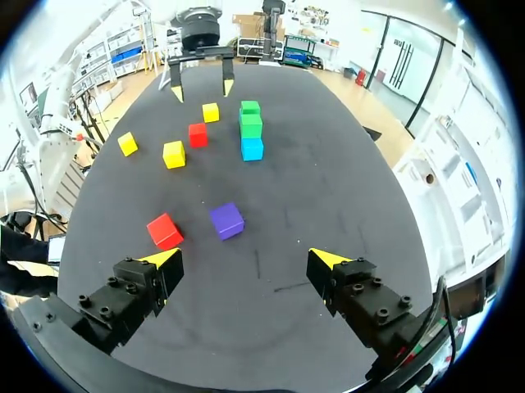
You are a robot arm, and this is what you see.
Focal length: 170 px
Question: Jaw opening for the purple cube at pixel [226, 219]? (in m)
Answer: 0.031

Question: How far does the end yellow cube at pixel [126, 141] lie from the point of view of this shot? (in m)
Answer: 0.255

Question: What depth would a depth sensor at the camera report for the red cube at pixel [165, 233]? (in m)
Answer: 0.171

